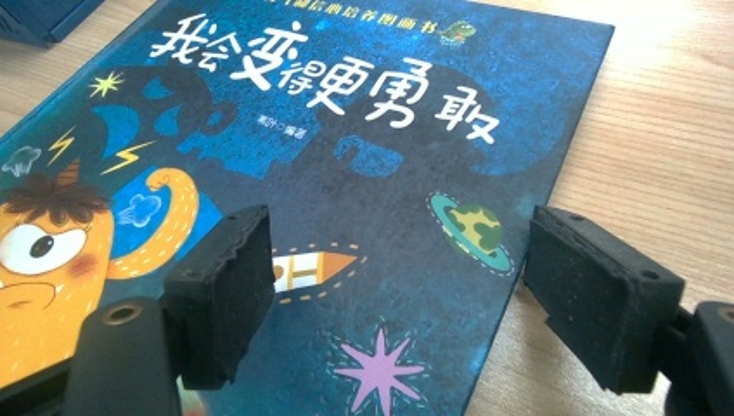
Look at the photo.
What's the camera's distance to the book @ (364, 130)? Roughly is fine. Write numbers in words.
five inches
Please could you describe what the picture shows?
Two black gripper jaws are open over a blue children's book with white Chinese lettering, an orange one-eyed monster, a rocket, a ringed planet and a purple star, on a light wood-grain surface.
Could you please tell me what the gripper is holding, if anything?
Nothing, its jaws are open.
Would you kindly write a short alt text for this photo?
A dark blue Chinese picture book with a cartoon monster on its cover lies on a wooden surface beneath an open gripper.
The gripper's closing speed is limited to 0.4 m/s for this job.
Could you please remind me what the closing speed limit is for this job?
The closing speed limit is 0.4 m/s.
